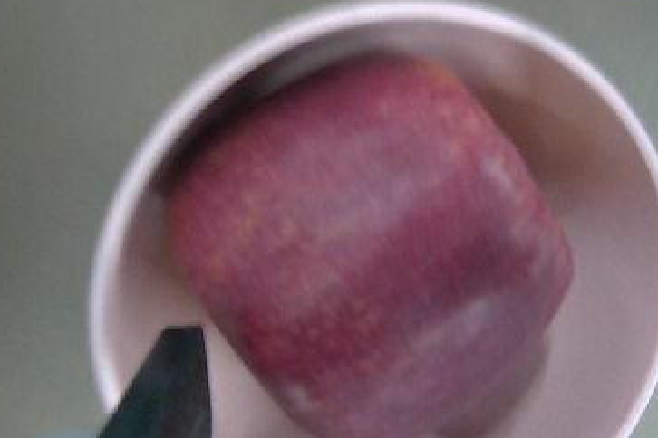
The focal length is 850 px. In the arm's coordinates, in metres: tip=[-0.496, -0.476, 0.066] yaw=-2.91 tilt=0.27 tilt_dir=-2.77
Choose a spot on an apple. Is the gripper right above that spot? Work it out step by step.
Apple: at (370, 241)
Spot straight below the gripper: (460, 352)
Gap right in the picture ≈ -0.016 m
Gap up in the picture ≈ 0.022 m
Picture right, in the arm's axes = (cos(yaw), sin(yaw)) = (cos(-2.91), sin(-2.91)) = (-0.973, -0.230)
Picture up, in the arm's axes = (-sin(yaw), cos(yaw)) = (0.230, -0.973)
Move = gap right · picture right + gap up · picture up = -0.016 · (-0.973, -0.230) + 0.022 · (0.230, -0.973) = (0.021, -0.018) m
New position = tip + move = (-0.496, -0.476) + (0.021, -0.018) = (-0.475, -0.494) m
Length of the move = √(0.021² + (-0.018)²) = 0.028 m
Lined up (within 0.02 m)? 0.028 ≥ 0.02, so no
